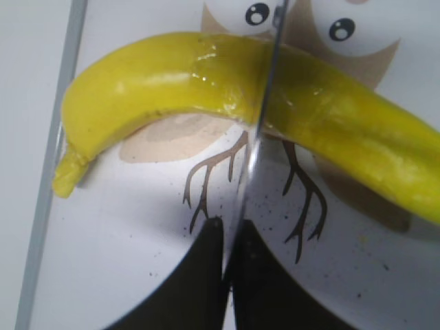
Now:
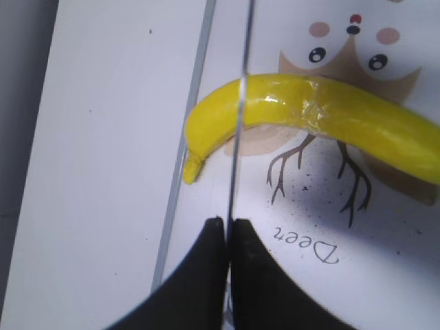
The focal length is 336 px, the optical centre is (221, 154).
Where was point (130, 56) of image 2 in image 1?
out of view
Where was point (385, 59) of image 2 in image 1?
[352, 26]
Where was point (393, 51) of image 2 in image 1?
[362, 14]
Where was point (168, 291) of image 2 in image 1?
on the gripper
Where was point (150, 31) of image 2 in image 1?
out of view
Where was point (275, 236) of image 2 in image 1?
hidden
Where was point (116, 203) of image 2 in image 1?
out of view
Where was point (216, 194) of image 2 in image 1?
[107, 218]
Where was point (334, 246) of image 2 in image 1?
hidden
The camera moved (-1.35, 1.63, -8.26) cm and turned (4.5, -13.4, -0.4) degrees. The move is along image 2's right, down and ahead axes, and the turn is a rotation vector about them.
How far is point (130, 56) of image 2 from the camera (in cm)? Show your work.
In image 1: out of view, so can't triangulate
Estimated depth ≈ 29.5 cm
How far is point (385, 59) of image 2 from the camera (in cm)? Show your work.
In image 1: (352, 26)
Lens distortion: small
With the camera's turn undone = (352, 26) rotated by (-4.5, 13.4, 0.4) degrees = (449, 42)
Disparity in x = 449 − 385 = 64 px
Pixels from centre = 449 − 221 = 228 px
Depth = (focal length × move right − pixels from centre × move ahead) / disparity = (336 × (-1.35) − 228 × (-8.26)) / 64 = (-453.6 − (-1883.28)) / 64 = 1429.68 / 64 = 22.3 cm
